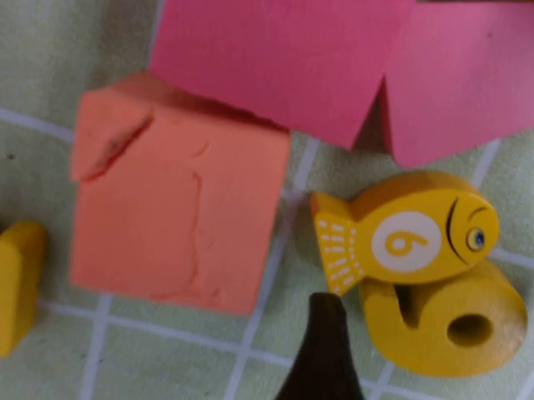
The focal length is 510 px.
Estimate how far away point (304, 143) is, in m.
0.114
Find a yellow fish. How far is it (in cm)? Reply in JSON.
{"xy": [409, 242], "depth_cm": 10.9}
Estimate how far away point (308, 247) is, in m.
0.124
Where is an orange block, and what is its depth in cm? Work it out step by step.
Pixel: (174, 217)
Opposite edges: (71, 173), (277, 209)
Size in pixels = √((277 − 71)² + (209 − 173)²) = 209 px
Physical size ≈ 3.3 cm
Distance = focal length × physical size ÷ size in pixels = 510 × 3.3 ÷ 209 = 8.1 cm
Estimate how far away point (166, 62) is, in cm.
7.6
